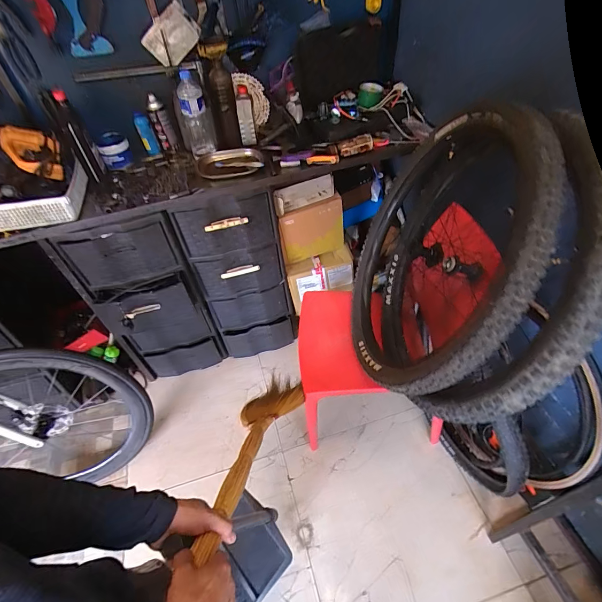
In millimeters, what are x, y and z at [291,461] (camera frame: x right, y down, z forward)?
(-35, 602, 1322)

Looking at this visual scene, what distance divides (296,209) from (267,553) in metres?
1.022

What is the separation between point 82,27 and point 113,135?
27.5 cm

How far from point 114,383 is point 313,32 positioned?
4.273ft

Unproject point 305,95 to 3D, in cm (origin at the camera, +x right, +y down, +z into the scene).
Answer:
(1.6, -71.4, 122.2)

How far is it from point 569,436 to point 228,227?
3.809ft

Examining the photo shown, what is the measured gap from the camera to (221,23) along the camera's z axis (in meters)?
1.008

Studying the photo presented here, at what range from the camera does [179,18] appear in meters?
0.963

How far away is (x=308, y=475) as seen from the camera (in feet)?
4.215

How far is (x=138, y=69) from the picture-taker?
3.385 feet

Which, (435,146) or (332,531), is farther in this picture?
(332,531)

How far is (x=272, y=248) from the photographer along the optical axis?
1.222 metres

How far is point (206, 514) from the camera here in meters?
0.525

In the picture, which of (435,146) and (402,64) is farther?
(402,64)

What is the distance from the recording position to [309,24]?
111.3 centimetres

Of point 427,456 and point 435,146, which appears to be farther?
point 427,456

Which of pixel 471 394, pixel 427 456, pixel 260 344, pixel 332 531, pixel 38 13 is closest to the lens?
pixel 471 394

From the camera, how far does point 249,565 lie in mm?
915

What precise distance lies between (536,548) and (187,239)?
130.7cm

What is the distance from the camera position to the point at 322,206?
122.8 centimetres

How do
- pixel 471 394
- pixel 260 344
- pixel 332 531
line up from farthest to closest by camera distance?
pixel 260 344 > pixel 332 531 > pixel 471 394

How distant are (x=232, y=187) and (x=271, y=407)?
2.147ft

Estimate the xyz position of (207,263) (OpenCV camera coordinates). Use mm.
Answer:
(-320, -127, 1199)
